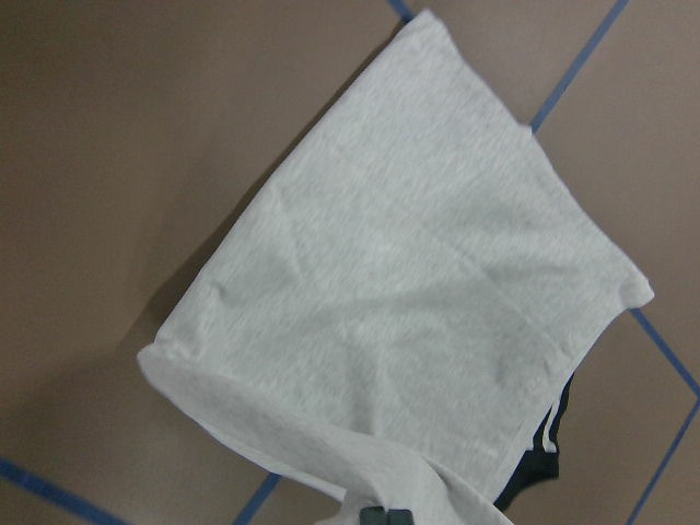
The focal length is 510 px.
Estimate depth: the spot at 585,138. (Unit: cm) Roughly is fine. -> 47 cm
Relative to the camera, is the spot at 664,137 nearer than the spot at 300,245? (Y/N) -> N
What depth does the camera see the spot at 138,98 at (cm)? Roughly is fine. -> 32 cm
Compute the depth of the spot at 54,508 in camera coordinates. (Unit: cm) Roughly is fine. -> 32 cm
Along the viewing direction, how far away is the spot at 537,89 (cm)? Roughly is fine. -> 44 cm
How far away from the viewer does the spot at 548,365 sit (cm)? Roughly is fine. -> 47 cm
